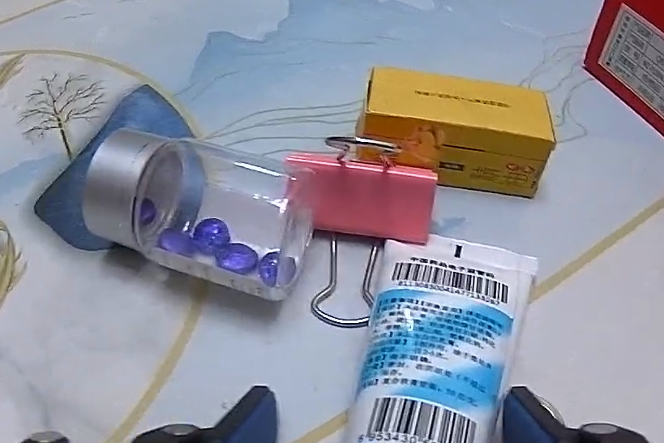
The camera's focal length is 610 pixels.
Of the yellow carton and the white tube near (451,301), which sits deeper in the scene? the yellow carton
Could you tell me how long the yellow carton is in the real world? 2.8 in
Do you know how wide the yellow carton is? 1.6 in
